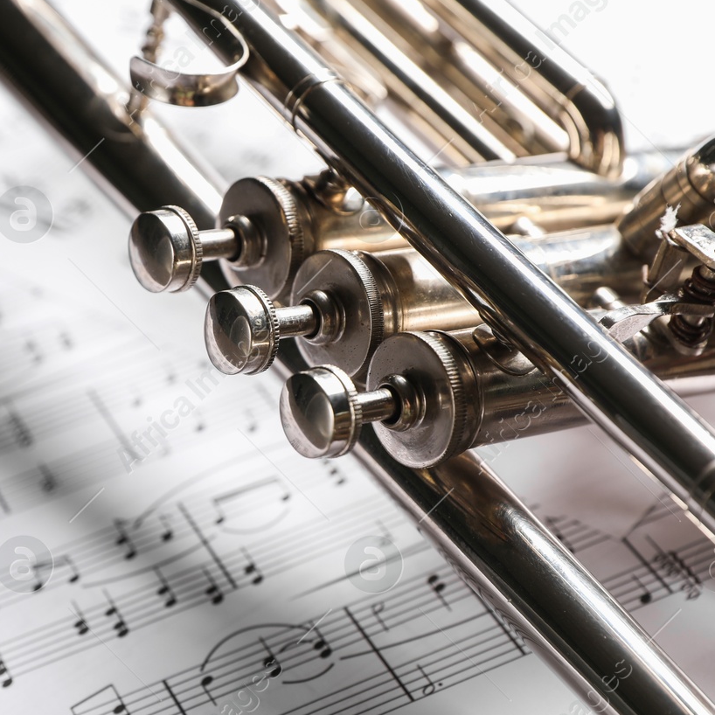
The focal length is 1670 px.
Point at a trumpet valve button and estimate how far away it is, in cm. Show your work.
Location: (252, 329)
Opposite edges: (204, 339), (318, 315)
Apparent size = √((318 - 204)² + (339 - 315)²) = 116 px
Physical size ≈ 2.2 cm
Distance = focal length × physical size / apparent size = 1670 × 2.2 / 116 = 31.7 cm
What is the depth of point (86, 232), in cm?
45.9
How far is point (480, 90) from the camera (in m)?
0.424
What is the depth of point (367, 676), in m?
0.341
